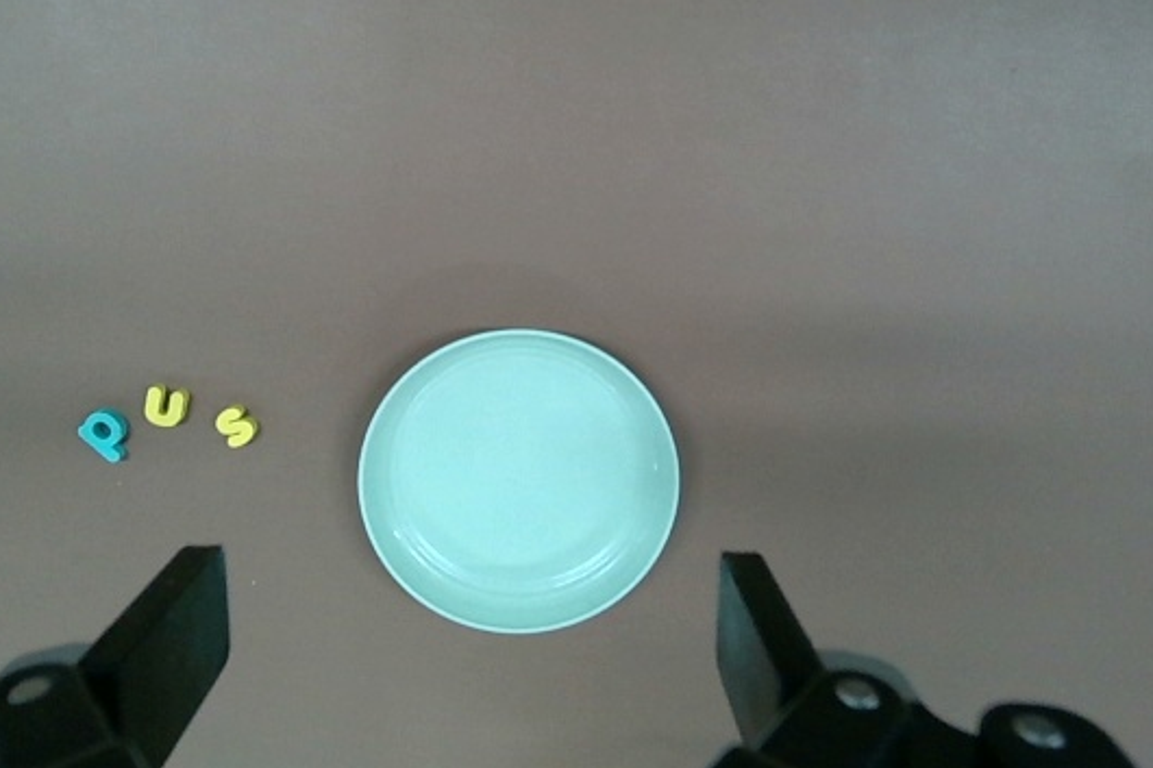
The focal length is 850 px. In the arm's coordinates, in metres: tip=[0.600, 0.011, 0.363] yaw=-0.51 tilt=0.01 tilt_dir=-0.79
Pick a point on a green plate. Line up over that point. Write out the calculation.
Green plate: pixel (521, 481)
Going straight down, the gripper lands at: (508, 291)
Gap right in the image ≈ 0.007 m
Gap up in the image ≈ -0.123 m
Image right, in the arm's axes = (cos(yaw), sin(yaw)) = (cos(-0.51), sin(-0.51)) = (0.873, -0.488)
Image up, in the arm's axes = (-sin(yaw), cos(yaw)) = (0.488, 0.873)
Move = gap right × image right + gap up × image up = 0.007 × (0.873, -0.488) + (-0.123) × (0.488, 0.873) = (-0.054, -0.111) m
Target = tip + move = (0.600, 0.011) + (-0.054, -0.111) = (0.546, -0.100) m
Length of the move = √((-0.054)² + (-0.111)²) = 0.123 m
Lined up before moving (within 0.02 m)? 0.123 ≥ 0.02, so no
